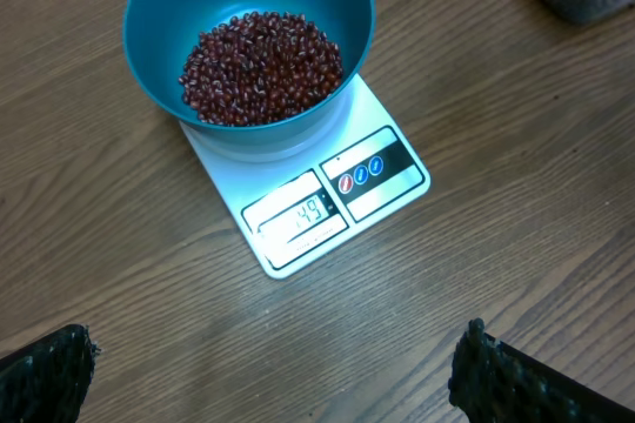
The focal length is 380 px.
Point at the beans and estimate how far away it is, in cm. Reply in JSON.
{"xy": [259, 65], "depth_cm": 29.6}
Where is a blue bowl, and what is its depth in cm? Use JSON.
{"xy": [155, 71], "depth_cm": 28.2}
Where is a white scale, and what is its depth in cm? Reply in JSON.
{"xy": [379, 193], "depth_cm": 30.6}
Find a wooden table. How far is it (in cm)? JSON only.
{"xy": [31, 187], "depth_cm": 34.7}
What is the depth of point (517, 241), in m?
0.30
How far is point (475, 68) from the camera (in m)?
0.35
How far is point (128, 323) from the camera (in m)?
0.31
